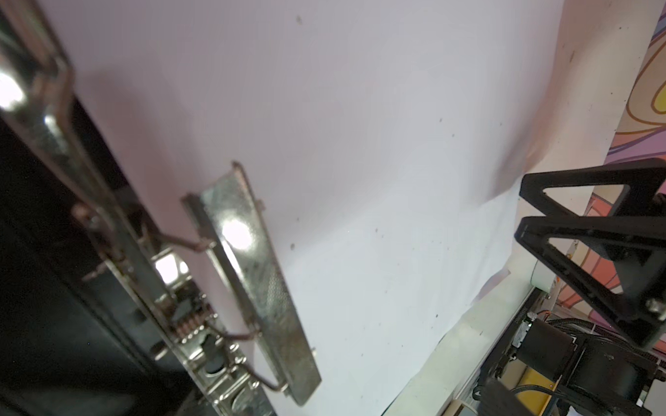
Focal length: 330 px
**Could you work out the distance between point (322, 21) and point (384, 116) (mm)? Answer in JSON.**
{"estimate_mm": 34}

**From where this photo was taken, how far away is point (120, 134) (mm)? Answer in JSON.**
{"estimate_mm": 62}

**Tell me how far into the scene point (322, 21) sits, measured from the camera. Measure in mm. Answer in JSON.**
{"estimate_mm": 78}

**Depth estimate for point (286, 231), please. Measure in mm. Answer in JSON.**
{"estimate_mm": 96}

**Tell me how far it is between point (286, 231) and point (446, 320). Measure in mm. Answer in JSON.**
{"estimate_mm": 180}

**how far behind point (197, 406), depth-wise, is point (446, 320) (mm)? Answer in JSON.**
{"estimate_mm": 141}

**Estimate how far from the lens point (384, 116) is. Measure in mm. Answer in JSON.**
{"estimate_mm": 103}

